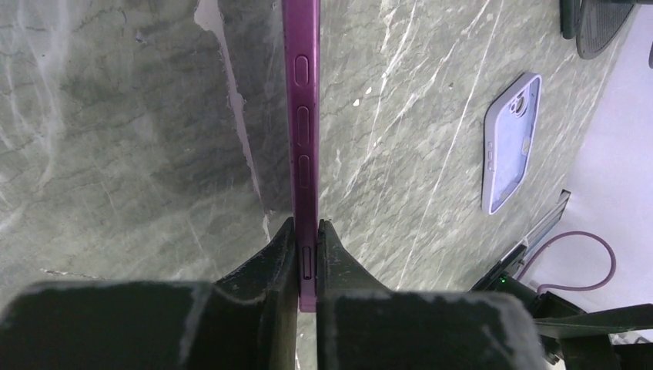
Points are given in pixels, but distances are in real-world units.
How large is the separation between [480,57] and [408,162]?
0.315ft

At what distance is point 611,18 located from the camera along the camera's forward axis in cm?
38.1

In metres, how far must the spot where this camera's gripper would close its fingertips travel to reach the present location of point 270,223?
0.04

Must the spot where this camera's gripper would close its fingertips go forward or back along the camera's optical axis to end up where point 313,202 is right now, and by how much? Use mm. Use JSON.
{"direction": "back", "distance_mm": 36}

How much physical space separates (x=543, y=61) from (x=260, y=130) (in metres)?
0.31

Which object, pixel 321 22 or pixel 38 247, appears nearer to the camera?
pixel 38 247

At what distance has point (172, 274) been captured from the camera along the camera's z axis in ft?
0.52

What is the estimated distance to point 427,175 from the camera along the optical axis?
273 millimetres

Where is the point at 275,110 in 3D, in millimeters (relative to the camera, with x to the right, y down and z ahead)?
(-24, -36, 156)

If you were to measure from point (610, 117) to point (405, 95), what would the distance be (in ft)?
1.88

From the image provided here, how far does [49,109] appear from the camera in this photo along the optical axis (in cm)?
10.4

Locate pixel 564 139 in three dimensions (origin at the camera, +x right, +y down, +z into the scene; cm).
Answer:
(35.1, -7.1, 48.5)

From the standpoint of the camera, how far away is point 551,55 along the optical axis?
33.1cm

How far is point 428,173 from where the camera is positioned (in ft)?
0.90

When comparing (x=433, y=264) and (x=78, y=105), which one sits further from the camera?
(x=433, y=264)

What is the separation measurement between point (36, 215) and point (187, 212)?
0.05 metres

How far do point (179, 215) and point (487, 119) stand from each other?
0.869 ft

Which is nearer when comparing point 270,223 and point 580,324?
point 270,223

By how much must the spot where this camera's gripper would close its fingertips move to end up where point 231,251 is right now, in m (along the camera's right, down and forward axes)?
(-0.044, 0.017, 0.026)

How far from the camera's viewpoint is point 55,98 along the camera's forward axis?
10.3 cm

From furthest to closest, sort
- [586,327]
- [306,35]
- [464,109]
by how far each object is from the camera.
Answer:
[586,327] → [464,109] → [306,35]

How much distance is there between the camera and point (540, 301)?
493mm

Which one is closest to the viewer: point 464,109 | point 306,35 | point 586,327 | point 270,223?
point 306,35

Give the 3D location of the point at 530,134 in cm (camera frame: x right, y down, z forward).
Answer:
(22.2, -5.7, 35.8)

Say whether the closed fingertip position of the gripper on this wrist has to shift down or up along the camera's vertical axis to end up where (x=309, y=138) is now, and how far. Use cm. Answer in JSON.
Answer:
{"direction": "up", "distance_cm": 3.2}

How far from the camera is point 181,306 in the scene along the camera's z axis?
0.04 meters

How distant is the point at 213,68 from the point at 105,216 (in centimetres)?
7.1
